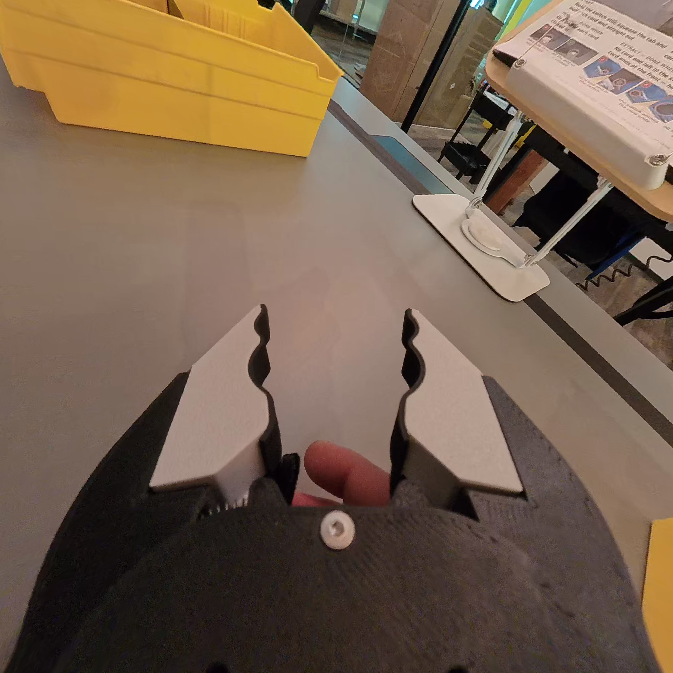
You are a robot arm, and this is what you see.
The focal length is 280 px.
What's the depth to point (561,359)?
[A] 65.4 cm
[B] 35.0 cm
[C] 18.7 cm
[B]
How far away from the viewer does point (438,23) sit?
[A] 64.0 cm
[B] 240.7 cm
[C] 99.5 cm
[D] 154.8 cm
[B]
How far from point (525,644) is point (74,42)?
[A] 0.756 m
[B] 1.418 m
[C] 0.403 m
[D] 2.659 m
[C]
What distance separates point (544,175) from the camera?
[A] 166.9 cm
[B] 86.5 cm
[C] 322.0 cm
[C]
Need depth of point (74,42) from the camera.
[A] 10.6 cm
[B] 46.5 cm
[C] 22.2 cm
[C]
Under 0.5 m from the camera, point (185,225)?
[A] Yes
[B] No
[A]
